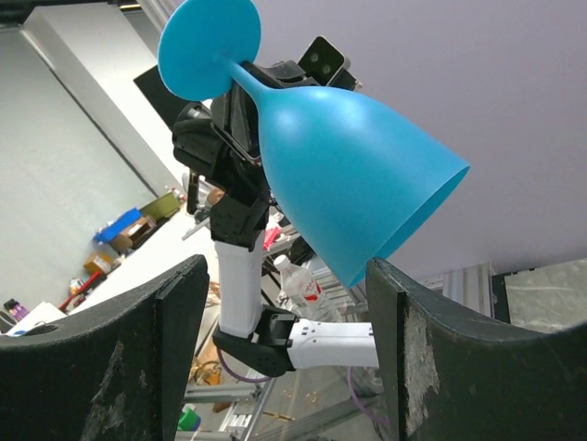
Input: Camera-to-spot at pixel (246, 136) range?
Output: 0.305 m.
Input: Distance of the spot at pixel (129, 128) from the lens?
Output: 3.139 m.
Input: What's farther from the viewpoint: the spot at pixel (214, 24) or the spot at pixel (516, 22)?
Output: The spot at pixel (516, 22).
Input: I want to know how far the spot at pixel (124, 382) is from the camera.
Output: 0.078 m.
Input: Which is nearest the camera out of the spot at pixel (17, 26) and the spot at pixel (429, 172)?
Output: The spot at pixel (429, 172).
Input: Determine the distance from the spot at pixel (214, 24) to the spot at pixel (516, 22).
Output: 0.493 m.
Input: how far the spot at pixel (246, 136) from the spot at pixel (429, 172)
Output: 0.188 m.
